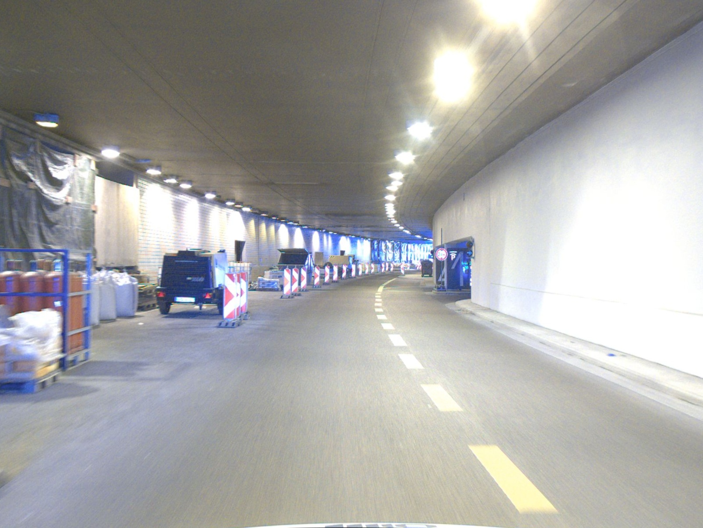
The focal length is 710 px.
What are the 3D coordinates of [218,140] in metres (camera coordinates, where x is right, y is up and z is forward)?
(-3.43, 3.04, 18.22)

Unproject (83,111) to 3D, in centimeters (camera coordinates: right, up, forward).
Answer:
(-562, 305, 1481)

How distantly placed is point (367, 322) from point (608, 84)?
841cm

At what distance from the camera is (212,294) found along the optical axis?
18.8 m

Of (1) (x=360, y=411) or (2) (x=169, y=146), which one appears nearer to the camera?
(1) (x=360, y=411)

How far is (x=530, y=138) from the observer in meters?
17.3

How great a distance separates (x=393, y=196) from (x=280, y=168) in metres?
8.80

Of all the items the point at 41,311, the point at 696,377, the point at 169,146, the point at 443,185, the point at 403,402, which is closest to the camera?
the point at 403,402

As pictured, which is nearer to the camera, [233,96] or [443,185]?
[233,96]

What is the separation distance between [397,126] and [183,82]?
5.45 metres

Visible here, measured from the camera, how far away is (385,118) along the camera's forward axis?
15188mm

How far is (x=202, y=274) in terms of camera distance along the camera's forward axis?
19.0m

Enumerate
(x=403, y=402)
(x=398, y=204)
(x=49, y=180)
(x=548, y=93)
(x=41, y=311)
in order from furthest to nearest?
(x=398, y=204)
(x=49, y=180)
(x=548, y=93)
(x=41, y=311)
(x=403, y=402)

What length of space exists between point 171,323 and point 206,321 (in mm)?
1074

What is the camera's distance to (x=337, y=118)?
15217 millimetres

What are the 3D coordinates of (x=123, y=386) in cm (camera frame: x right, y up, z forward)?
(-278, -142, 864)

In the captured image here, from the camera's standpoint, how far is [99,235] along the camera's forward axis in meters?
20.6

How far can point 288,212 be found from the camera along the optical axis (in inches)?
1821

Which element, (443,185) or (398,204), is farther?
(398,204)

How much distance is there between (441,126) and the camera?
15.8m

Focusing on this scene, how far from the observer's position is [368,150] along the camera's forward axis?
1961 centimetres

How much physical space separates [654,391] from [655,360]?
1984 mm

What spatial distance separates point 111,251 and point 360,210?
23474 mm
